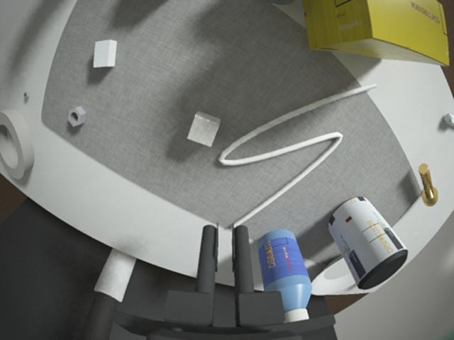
Query: the camera and the bottle @ (285, 272) more than 98 mm apart?
Result: yes
Query: Straight-line distance, the bottle @ (285, 272) to the point at (265, 39), in mm? Digits only.
Result: 235
Query: Which is nearer in depth, the nut @ (74, 117) or the box @ (372, 31)?
Result: box
Query: Estimate how far from the lens the block @ (203, 129) is. Use mm. Digits only.
Result: 155
Query: The plate @ (332, 279): how much farther than the point at (424, 161), in mm? Digits only.
Result: 128
Query: Which is the more distant of the point at (69, 134) and the point at (265, 39)?
Result: point at (69, 134)
